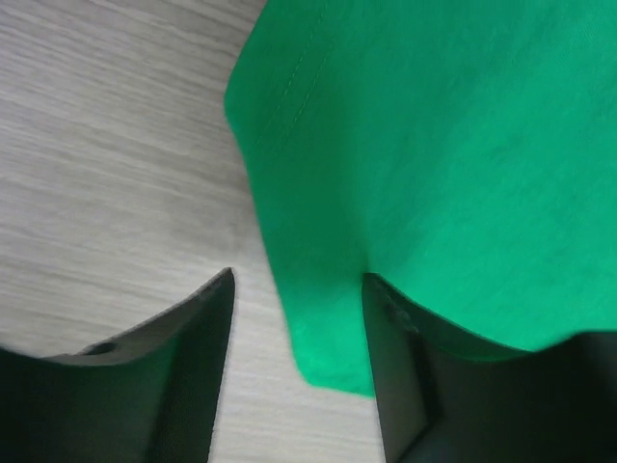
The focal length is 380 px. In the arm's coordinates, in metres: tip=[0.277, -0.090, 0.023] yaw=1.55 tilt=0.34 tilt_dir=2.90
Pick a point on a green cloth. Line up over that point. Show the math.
Green cloth: at (427, 144)
Spot straight below the gripper: (298, 261)
Gap right in the picture ≈ 0.046 m
Gap up in the picture ≈ 0.051 m
Picture right, in the arm's axes = (cos(yaw), sin(yaw)) = (cos(1.55), sin(1.55)) = (0.021, 1.000)
Picture up, in the arm's axes = (-sin(yaw), cos(yaw)) = (-1.000, 0.021)
Move = gap right · picture right + gap up · picture up = 0.046 · (0.021, 1.000) + 0.051 · (-1.000, 0.021) = (-0.050, 0.047) m
Target = tip + move = (0.277, -0.090) + (-0.050, 0.047) = (0.227, -0.043) m
Distance to move = √((-0.050)² + 0.047²) = 0.069 m
Lined up before the move (within 0.02 m)? 0.069 ≥ 0.02, so no
